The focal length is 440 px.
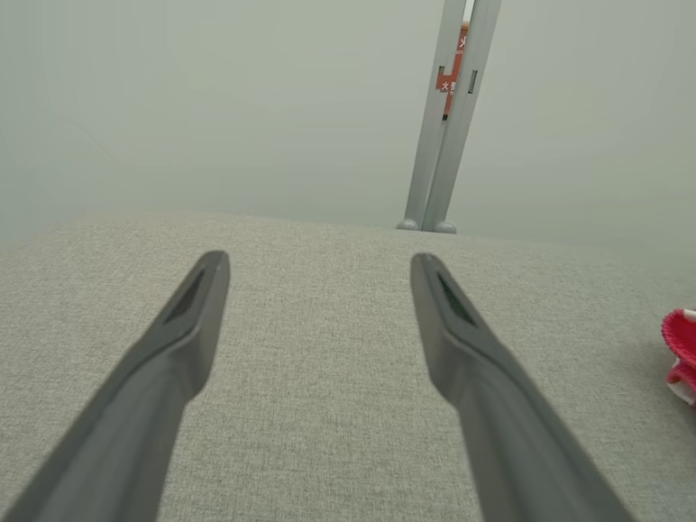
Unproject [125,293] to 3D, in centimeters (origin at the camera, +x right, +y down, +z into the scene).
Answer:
(-17.0, 2.5, 32.5)

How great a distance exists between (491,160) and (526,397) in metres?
0.745

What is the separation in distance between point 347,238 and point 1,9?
64.8cm

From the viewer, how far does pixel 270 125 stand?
2.309 feet

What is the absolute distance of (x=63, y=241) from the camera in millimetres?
394

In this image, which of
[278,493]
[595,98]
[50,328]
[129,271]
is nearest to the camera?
[278,493]

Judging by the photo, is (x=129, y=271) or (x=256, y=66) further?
(x=256, y=66)

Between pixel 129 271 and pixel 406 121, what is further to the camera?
pixel 406 121

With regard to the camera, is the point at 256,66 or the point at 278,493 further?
the point at 256,66

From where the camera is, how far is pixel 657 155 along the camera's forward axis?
2.515 ft

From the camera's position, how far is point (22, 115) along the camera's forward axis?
26.28 inches

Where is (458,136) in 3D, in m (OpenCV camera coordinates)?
(0.183, -0.207, 0.734)

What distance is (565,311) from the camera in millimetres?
363

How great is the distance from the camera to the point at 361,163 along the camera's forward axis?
747 mm

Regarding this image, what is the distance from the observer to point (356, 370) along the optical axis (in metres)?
0.281

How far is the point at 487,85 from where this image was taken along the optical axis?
692 millimetres

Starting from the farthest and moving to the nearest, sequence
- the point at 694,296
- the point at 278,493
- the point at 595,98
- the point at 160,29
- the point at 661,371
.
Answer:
the point at 595,98
the point at 160,29
the point at 694,296
the point at 661,371
the point at 278,493

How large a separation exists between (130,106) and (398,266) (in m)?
0.549

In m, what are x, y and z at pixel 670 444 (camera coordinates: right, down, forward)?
(0.182, 0.104, 0.262)

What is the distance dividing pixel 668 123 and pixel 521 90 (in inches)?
10.10

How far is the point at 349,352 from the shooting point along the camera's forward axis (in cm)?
29.2

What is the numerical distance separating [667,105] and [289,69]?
1.983 ft

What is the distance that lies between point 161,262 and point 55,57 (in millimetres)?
509
